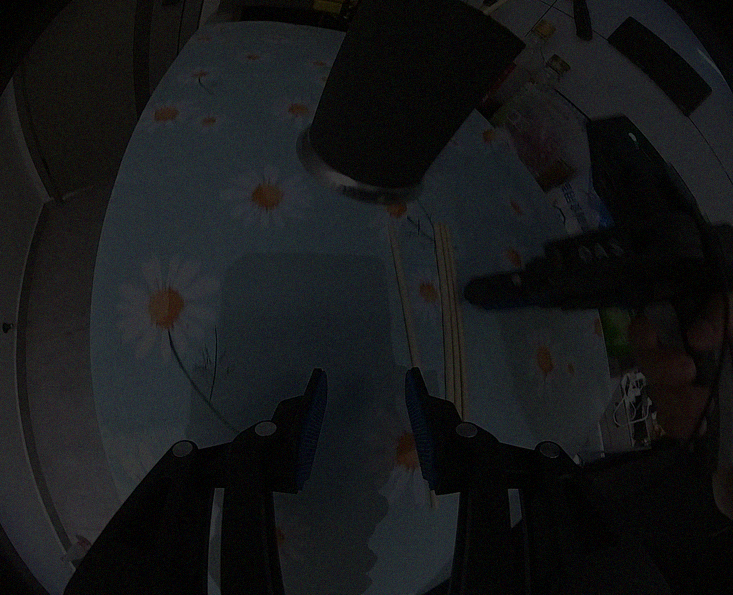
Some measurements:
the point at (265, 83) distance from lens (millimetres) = 231
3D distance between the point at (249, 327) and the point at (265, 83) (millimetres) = 285
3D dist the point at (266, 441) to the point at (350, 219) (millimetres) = 157
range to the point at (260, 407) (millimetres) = 125
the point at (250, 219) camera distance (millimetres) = 162
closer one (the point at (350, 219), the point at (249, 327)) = point at (249, 327)
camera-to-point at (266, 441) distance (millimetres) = 72
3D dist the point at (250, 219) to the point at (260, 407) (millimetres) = 112
